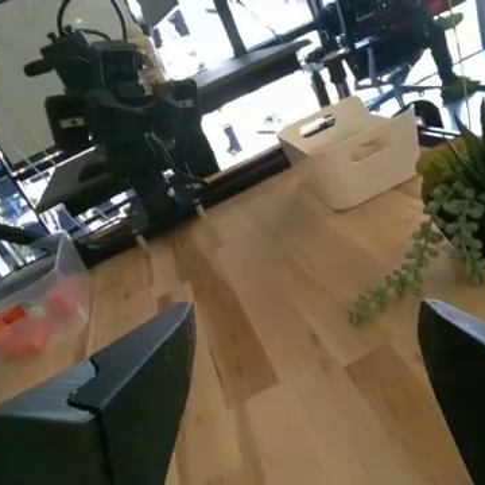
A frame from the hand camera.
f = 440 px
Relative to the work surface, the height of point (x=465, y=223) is 0.055 meters.
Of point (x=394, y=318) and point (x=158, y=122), point (x=158, y=122) is higher.
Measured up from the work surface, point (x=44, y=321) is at 0.034 meters.
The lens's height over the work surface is 0.235 meters.
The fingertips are 0.168 meters off the work surface.
